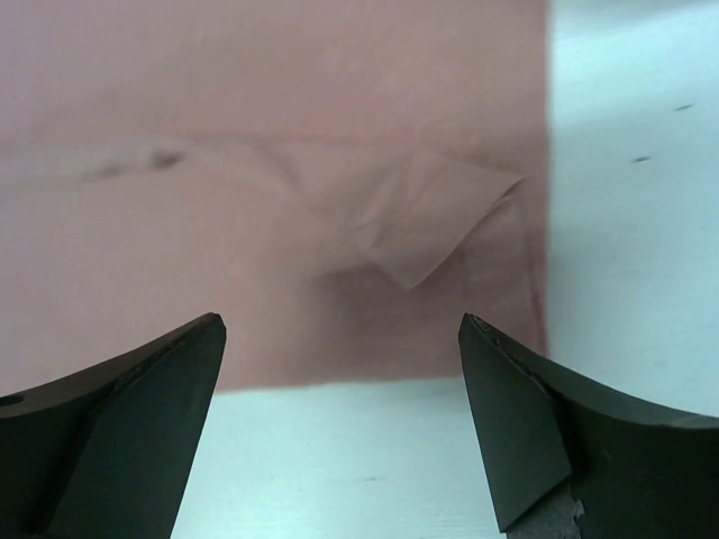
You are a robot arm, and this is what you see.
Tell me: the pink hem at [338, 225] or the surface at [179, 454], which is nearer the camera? The surface at [179, 454]
